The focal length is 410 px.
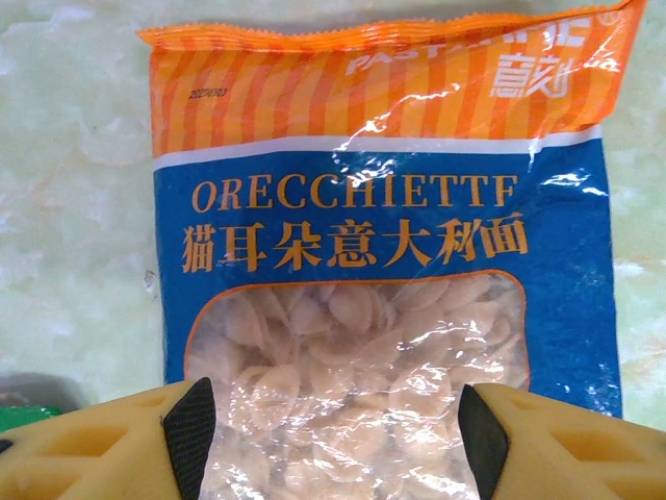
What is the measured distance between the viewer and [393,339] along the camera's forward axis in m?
0.14

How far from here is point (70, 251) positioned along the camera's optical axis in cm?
18.8

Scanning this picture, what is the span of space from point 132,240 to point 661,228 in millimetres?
233

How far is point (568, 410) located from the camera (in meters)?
0.07

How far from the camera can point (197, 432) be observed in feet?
0.28

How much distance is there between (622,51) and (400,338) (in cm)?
11.8

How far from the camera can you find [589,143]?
14.0cm

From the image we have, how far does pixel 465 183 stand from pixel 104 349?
0.17 m

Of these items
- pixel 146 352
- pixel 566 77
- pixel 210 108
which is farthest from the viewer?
pixel 146 352

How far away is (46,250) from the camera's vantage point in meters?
0.19

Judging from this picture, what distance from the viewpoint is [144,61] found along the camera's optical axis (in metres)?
0.19

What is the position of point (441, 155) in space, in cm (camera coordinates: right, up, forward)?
(3.8, 3.3, 14.2)

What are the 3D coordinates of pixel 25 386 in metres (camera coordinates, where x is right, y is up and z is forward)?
(-0.143, -0.064, 0.188)

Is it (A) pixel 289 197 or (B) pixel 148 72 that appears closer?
(A) pixel 289 197

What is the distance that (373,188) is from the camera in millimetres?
142

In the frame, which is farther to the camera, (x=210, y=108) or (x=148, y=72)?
(x=148, y=72)

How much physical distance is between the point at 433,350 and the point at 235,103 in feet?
0.38

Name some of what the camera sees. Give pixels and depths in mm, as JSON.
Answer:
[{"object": "blue bag", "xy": [375, 240], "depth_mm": 141}]
